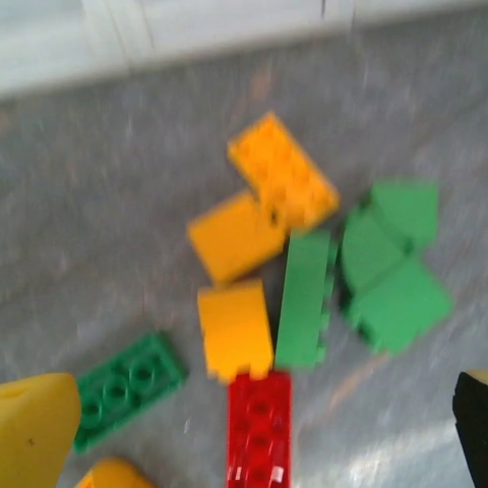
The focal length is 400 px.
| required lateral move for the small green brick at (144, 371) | Left. |
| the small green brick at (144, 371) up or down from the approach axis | Down. |
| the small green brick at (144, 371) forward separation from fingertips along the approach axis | 8.6 cm. |
